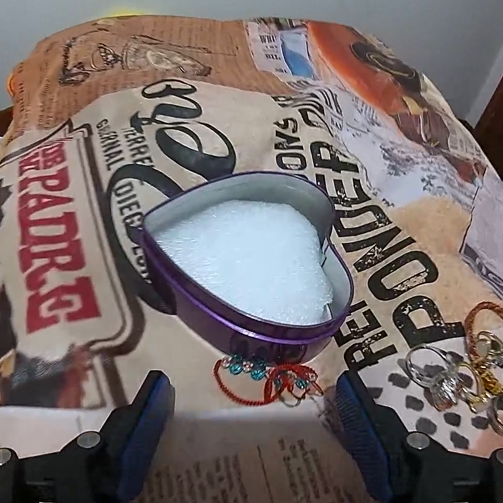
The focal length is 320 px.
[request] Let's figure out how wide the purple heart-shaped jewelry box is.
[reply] 8.3 cm
